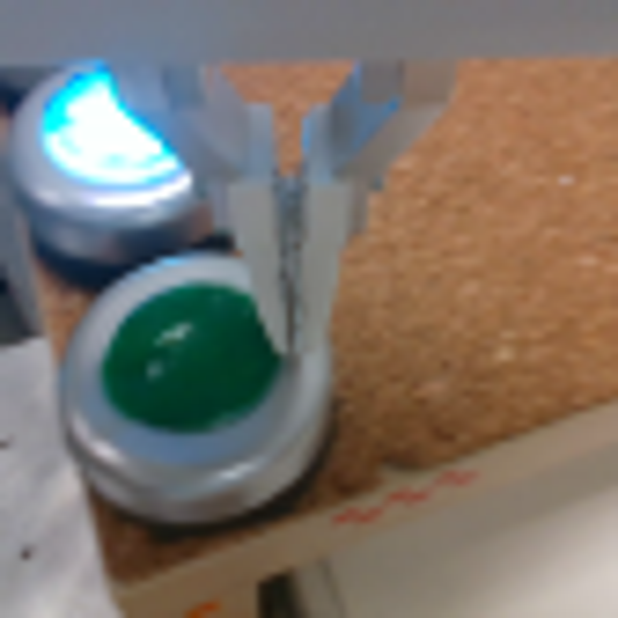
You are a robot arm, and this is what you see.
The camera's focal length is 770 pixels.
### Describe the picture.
A robot gripper hovers over a cork board with two round silver buttons on it, one with a green top and the other glowing bright blue.

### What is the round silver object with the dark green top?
It looks like a push button in a silver housing.

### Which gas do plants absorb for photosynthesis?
Carbon dioxide

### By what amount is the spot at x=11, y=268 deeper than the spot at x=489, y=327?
~854 millimeters

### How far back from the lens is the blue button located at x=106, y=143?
~208 millimeters

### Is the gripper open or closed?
The gripper looks closed, with its fingers nearly touching.

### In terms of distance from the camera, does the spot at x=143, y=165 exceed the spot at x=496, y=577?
No

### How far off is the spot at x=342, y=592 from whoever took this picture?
~296 millimeters

